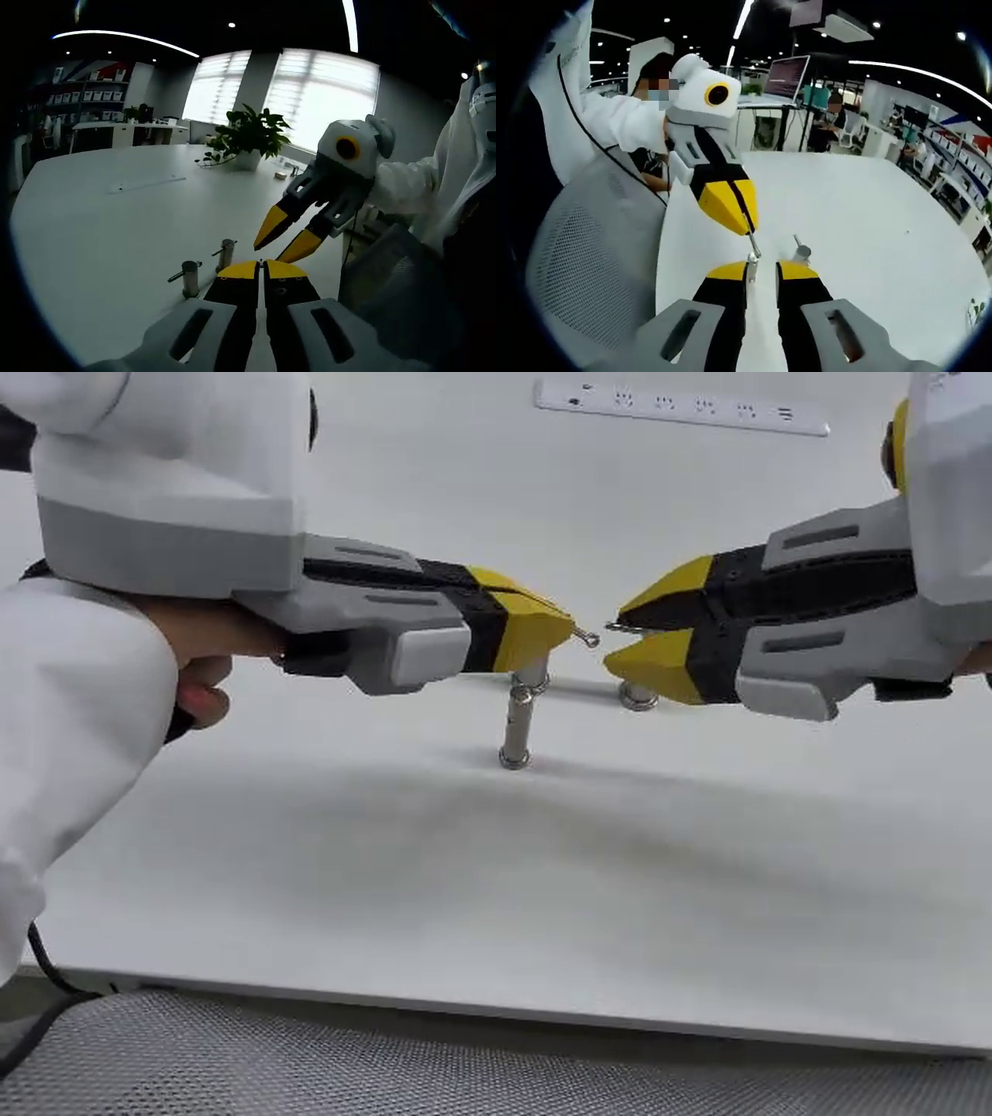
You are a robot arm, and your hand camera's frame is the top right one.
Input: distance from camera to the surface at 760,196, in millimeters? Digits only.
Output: 379
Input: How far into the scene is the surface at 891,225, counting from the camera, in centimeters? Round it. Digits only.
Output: 32
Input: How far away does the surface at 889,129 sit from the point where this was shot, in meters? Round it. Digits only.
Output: 3.01
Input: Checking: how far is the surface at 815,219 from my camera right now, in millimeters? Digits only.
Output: 331
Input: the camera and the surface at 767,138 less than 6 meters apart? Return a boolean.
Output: true
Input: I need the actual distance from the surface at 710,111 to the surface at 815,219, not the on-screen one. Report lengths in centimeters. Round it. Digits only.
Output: 29
